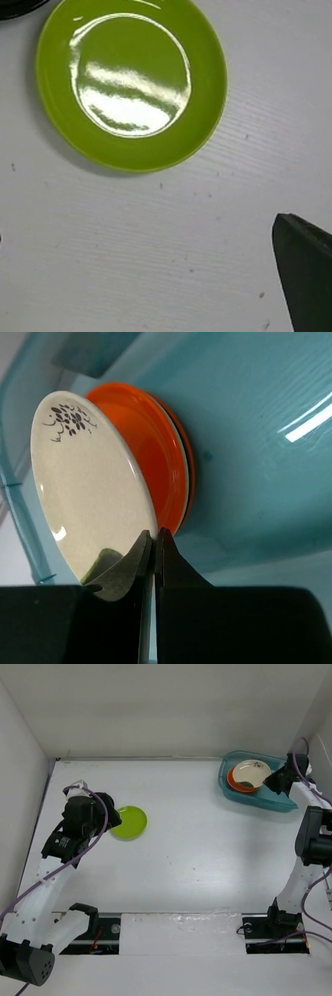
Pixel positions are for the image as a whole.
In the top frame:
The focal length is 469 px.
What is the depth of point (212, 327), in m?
0.382
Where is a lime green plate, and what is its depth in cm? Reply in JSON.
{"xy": [130, 71], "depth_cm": 36.2}
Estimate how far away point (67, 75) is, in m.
0.343
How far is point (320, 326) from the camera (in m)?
0.112
